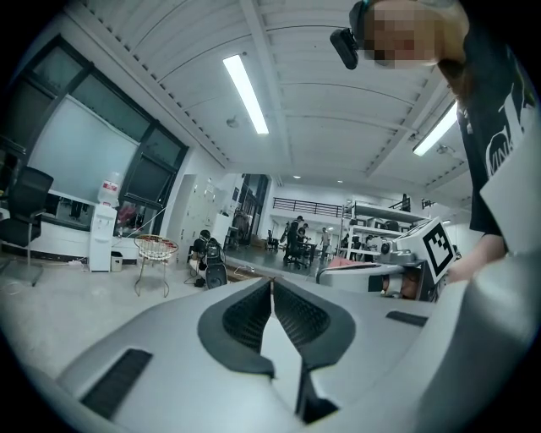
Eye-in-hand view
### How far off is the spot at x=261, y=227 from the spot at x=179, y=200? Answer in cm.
345.8 cm

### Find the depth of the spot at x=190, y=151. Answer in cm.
243.0 cm

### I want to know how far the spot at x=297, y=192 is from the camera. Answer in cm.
552.4 cm

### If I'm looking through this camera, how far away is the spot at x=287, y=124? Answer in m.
1.912 m

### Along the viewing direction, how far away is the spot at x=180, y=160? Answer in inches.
94.3 in

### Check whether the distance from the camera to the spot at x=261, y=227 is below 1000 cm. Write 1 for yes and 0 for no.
1

